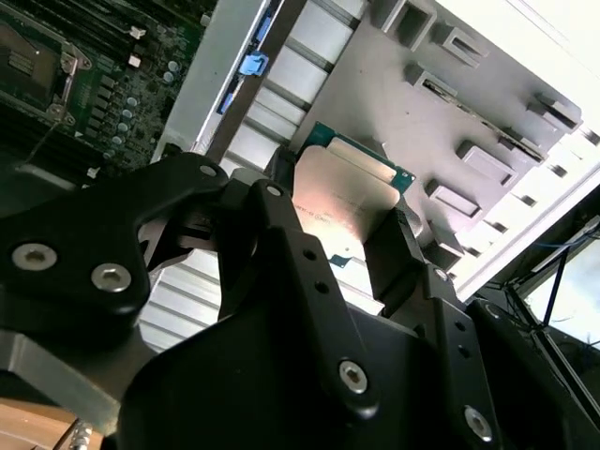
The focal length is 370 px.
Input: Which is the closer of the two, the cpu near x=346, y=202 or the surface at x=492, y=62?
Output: The cpu near x=346, y=202
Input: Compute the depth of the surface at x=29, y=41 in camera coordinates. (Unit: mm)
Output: 297mm
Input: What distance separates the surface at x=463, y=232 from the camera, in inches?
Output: 15.9in
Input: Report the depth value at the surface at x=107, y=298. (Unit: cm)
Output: 6.2cm
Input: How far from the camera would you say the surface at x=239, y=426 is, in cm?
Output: 5.6cm
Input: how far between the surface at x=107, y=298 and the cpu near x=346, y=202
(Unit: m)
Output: 0.101m
